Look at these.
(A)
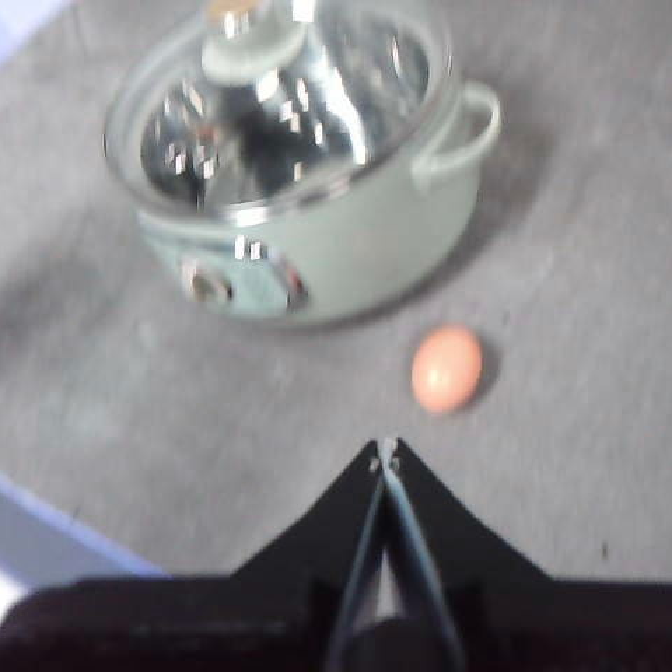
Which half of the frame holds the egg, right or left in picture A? right
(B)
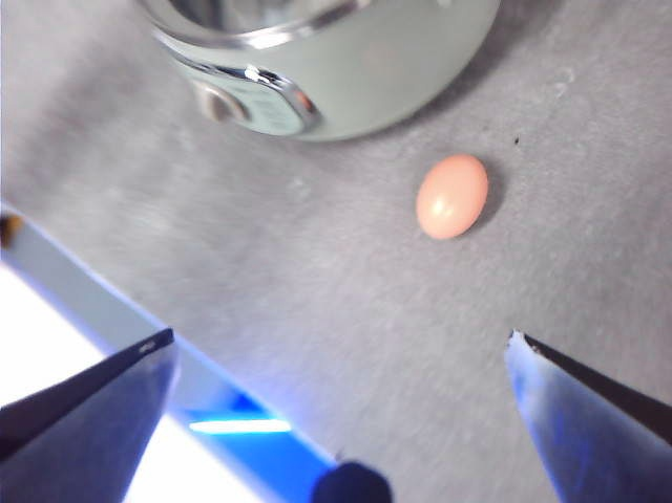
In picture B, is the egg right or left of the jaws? right
